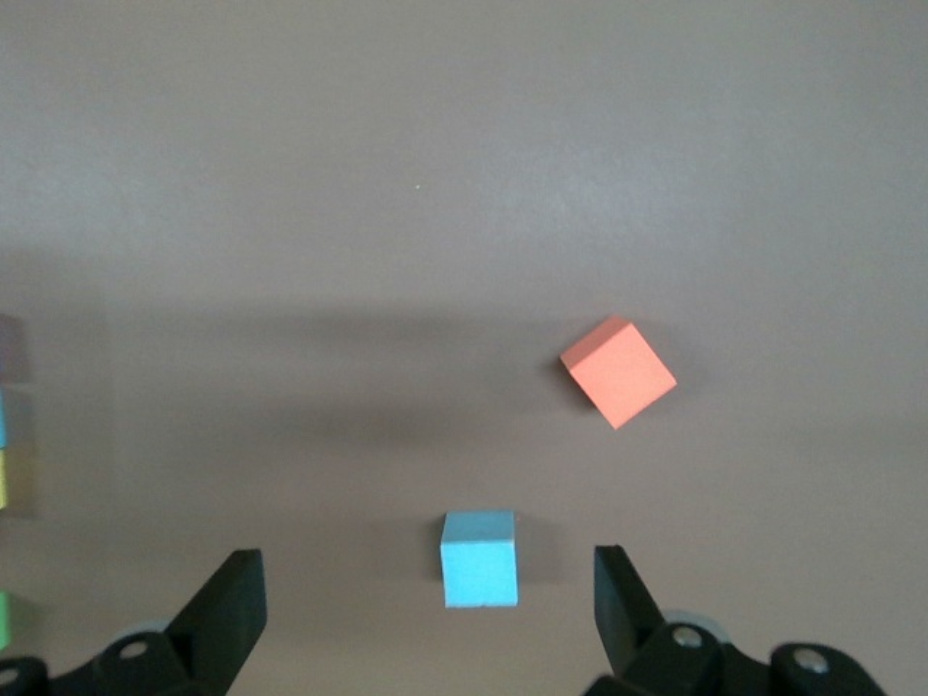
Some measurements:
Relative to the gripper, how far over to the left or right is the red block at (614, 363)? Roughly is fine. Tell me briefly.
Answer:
Probably 12 centimetres right.
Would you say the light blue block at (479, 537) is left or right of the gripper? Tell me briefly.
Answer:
right
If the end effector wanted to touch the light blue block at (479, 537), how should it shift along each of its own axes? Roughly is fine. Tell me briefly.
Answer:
Move 2 centimetres right, 13 centimetres down and 30 centimetres forward.
